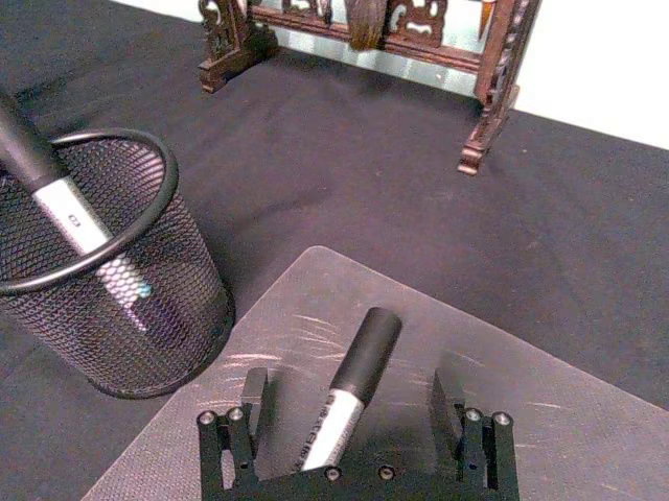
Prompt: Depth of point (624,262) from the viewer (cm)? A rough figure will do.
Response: Looks like 24 cm.

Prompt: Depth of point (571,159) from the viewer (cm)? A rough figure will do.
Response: Looks like 30 cm.

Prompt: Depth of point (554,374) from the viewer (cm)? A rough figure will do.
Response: Looks like 20 cm.

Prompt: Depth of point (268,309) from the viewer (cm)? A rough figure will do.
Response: Looks like 23 cm.

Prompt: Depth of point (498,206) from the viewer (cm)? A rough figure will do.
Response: Looks like 27 cm.

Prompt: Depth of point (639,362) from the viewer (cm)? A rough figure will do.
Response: Looks like 20 cm.

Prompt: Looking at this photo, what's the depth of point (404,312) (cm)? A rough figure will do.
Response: Depth: 22 cm.

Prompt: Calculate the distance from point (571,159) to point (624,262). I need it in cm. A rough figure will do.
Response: Roughly 10 cm in a straight line.

